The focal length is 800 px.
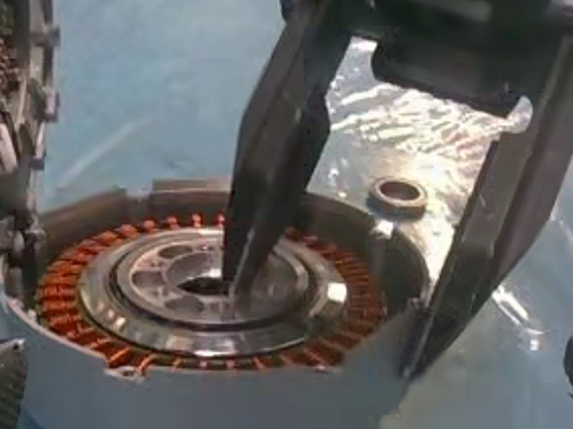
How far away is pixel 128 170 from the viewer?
27.5 cm

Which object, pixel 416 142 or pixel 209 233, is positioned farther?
pixel 416 142

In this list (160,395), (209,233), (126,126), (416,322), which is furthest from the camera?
(126,126)

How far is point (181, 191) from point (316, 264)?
0.150 feet

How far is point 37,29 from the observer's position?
17.0 centimetres

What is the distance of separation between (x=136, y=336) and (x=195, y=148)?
5.63 inches

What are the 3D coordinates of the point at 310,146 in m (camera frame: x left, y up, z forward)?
(-0.005, 0.015, 0.192)

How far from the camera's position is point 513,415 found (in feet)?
0.65

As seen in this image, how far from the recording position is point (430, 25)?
18.3cm

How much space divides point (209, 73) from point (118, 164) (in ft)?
0.30

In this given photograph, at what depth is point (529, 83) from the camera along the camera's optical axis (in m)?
0.18

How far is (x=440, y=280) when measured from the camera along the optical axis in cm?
16.1

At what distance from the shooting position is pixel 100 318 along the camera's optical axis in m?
0.17

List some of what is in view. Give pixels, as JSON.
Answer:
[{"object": "small dark ring", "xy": [393, 193]}]

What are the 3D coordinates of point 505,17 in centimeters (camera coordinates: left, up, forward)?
(-4.4, 4.0, 17.0)

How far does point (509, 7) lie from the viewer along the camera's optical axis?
0.17m

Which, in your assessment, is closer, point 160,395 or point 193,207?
point 160,395

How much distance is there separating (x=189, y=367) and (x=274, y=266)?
0.04 meters
